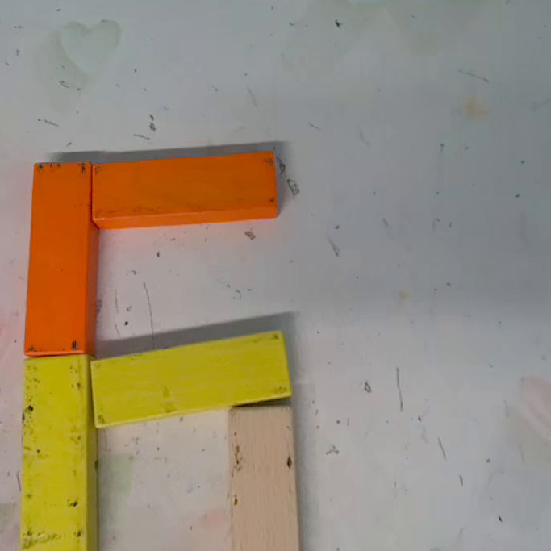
Estimate, in the real 3D scene, the distance from the orange block near column 216, row 186 to the yellow block near column 216, row 374. Use inches.
3.4 inches

Would the orange block near column 216, row 186 make it through a 2 inches-wide passage? Write 1 for yes and 0 for no.
1

How much does the orange block near column 216, row 186 measure along its longest side in inches?
3.6 inches

Let me know the length of the yellow block near column 216, row 374. Use inches.
3.5 inches

